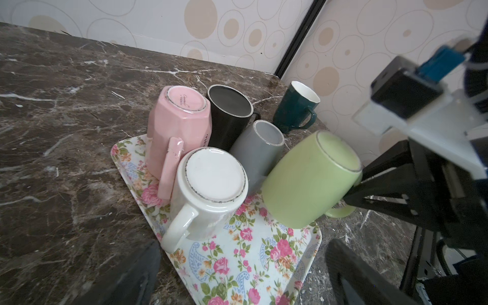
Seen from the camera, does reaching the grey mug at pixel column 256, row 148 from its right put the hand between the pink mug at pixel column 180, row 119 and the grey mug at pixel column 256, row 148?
no
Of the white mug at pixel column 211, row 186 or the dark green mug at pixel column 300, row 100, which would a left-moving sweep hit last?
the white mug
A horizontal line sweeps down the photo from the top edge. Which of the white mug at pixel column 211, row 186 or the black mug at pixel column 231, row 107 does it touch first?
the black mug
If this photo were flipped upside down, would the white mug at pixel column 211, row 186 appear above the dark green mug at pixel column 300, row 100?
yes
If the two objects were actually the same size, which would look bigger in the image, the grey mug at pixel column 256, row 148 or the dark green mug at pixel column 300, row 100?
the grey mug
